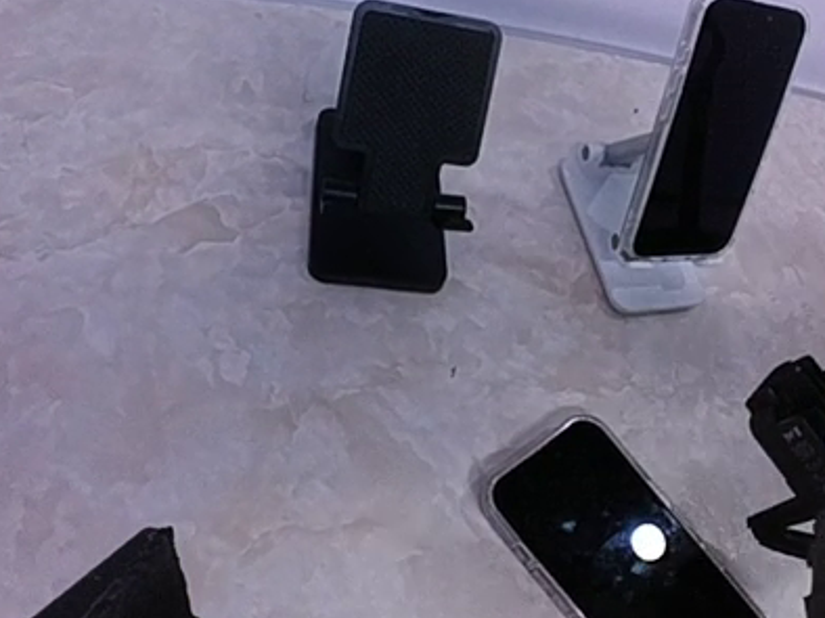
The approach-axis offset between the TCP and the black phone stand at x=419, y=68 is 25.4 cm.
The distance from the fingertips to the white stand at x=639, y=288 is 33.0 cm.
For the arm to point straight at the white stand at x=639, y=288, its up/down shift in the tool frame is 13.6 cm down.
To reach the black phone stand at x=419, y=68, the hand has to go left.
